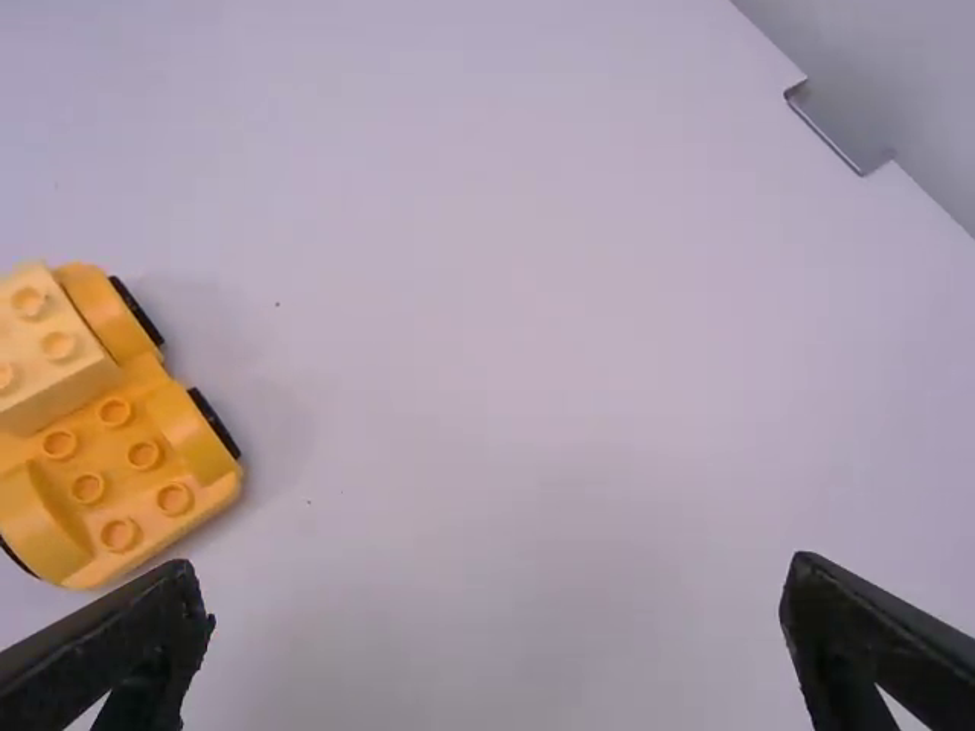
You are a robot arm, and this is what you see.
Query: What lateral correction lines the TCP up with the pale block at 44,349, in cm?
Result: left by 12.0
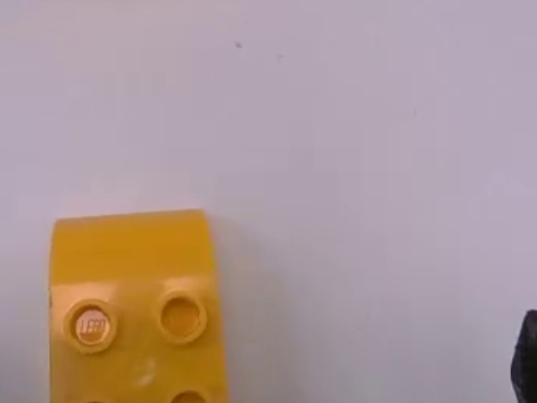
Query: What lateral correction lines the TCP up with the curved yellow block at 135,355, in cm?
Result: left by 1.5
